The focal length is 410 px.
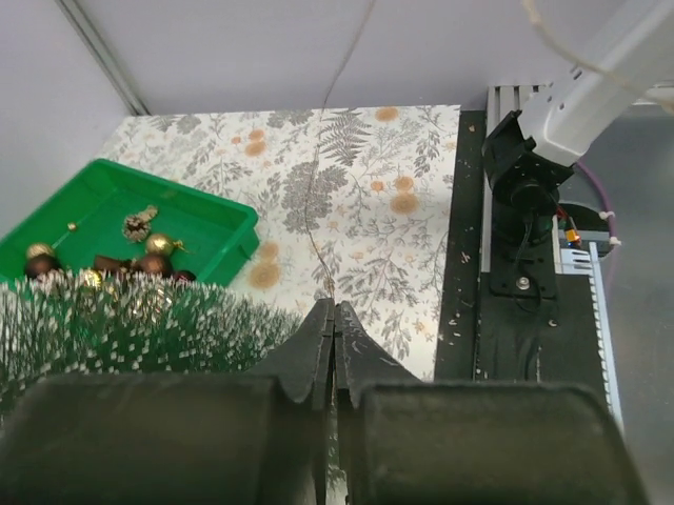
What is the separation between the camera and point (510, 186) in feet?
1.38

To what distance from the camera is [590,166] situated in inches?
22.05

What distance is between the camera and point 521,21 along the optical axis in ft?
2.00

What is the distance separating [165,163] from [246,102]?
0.21 meters

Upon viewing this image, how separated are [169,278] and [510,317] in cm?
43.4

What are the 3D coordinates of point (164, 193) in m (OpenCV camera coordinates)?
(-0.273, -0.100, 0.643)

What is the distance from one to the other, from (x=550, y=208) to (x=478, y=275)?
122mm

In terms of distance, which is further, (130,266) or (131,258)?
(131,258)

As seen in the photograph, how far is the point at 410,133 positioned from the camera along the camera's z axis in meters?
0.68

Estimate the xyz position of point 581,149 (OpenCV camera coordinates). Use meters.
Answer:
(0.227, -0.100, 0.380)

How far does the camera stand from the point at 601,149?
574 mm

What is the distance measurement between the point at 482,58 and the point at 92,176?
68.6 centimetres

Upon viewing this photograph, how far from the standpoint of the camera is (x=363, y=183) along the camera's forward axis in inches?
24.64

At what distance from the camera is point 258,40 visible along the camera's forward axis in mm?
722

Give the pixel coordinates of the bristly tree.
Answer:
[127,326]

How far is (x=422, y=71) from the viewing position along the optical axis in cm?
70.5

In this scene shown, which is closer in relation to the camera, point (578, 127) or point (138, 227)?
point (578, 127)

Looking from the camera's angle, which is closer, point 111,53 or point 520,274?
point 520,274
